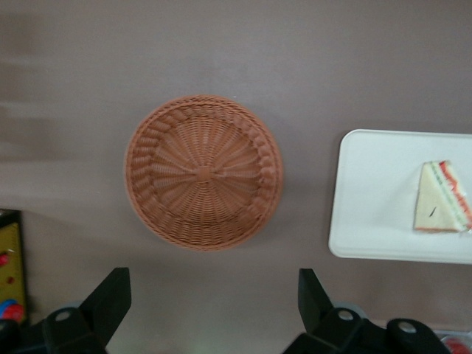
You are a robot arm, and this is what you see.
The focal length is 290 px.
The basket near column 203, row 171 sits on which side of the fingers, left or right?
I'm going with left.
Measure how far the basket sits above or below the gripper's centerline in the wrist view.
Estimate: 0.3 centimeters up.
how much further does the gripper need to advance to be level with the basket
Around 41.1 centimeters to go.
